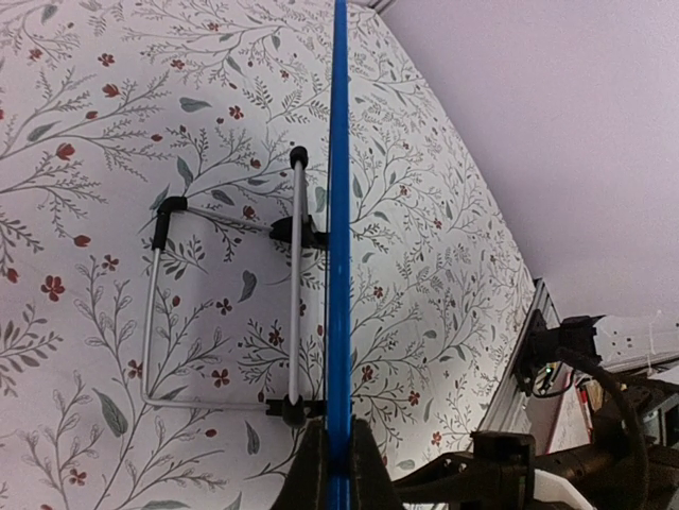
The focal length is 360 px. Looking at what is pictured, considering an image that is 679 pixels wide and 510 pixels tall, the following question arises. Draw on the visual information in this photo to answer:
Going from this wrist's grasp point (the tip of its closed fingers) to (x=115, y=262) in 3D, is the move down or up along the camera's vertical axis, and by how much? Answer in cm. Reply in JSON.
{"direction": "up", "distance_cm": 4.3}

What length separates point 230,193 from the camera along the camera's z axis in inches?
11.88

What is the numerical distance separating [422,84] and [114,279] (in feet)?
2.149

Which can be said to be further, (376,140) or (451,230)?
(451,230)

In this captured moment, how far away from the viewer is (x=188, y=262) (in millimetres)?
259

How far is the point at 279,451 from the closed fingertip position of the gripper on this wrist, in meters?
0.194

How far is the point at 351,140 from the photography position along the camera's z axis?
0.438 meters

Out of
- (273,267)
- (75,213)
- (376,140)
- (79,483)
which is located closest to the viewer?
(79,483)

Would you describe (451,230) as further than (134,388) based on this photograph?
Yes

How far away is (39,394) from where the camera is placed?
16.0cm

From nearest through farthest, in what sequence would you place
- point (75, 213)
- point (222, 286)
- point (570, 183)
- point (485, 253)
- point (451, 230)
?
point (75, 213)
point (222, 286)
point (451, 230)
point (485, 253)
point (570, 183)

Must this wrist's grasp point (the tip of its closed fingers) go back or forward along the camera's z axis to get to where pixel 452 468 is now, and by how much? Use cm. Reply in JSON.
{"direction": "forward", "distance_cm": 10.6}

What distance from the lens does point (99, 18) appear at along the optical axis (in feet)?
0.844

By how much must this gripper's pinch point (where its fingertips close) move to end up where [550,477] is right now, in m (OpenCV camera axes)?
(0.128, 0.084, 0.067)

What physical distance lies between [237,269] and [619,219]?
726 mm

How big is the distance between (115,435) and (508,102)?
0.794 metres

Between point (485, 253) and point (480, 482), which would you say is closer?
point (480, 482)

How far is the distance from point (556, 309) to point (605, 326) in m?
0.317

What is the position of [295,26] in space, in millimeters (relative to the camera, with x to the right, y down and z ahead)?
(-59, -325, 455)

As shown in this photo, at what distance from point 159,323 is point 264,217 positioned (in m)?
0.133

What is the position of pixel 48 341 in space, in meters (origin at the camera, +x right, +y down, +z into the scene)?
(-0.183, 0.058, 0.175)

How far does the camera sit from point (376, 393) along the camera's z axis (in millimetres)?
331

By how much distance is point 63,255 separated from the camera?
7.77 inches

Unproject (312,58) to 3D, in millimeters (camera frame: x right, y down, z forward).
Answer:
(-33, -262, 449)

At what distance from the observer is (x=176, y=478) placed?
0.196 metres

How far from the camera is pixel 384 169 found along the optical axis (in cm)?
46.3

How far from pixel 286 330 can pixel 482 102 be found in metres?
0.639
